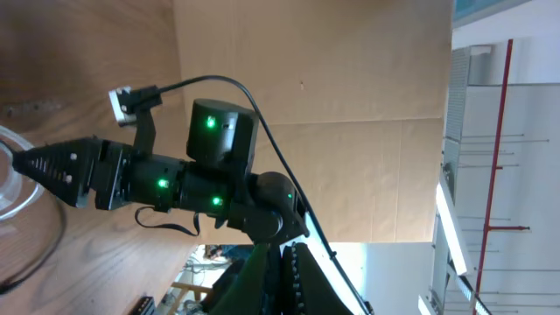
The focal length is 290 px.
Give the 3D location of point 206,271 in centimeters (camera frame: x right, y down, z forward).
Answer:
(-70.2, 105.2, 262.0)

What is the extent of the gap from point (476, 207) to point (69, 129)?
379.0 centimetres

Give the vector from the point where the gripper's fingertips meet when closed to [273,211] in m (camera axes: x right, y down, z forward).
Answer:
(-0.008, 0.020, 0.191)

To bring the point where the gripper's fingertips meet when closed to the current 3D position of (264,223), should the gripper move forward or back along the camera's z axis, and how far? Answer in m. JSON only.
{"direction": "forward", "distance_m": 0.187}

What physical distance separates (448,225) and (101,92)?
3.401 m

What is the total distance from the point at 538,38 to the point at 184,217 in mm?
3473

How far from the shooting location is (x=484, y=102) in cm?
292.1

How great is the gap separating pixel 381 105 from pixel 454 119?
2.738 metres

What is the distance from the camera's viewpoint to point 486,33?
7.625 feet

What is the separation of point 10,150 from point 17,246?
12.2 centimetres

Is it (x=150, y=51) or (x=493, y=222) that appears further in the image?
(x=493, y=222)

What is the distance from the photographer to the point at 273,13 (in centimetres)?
80.4

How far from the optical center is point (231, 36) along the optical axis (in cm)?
82.4

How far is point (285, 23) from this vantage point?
80.7 cm

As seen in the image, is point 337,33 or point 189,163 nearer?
point 189,163

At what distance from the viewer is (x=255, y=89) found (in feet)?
2.814

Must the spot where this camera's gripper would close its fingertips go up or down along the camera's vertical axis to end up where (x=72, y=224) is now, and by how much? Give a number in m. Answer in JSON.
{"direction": "down", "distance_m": 0.071}

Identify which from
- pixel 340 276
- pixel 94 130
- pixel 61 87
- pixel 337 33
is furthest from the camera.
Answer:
pixel 337 33

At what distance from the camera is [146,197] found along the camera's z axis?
0.292 metres

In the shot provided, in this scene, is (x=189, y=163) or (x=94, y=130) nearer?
(x=189, y=163)

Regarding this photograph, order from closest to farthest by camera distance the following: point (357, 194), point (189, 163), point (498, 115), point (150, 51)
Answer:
point (189, 163), point (150, 51), point (357, 194), point (498, 115)

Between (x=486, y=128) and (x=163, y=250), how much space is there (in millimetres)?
3377

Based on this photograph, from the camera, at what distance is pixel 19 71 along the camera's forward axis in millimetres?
363

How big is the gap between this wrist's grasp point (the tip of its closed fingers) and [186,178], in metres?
0.226

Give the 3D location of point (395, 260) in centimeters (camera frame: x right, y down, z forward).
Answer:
(147.6, 133.7, 369.3)

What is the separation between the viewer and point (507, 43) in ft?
8.886

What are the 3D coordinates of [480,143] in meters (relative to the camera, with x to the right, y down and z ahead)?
(2.130, -0.159, 3.017)
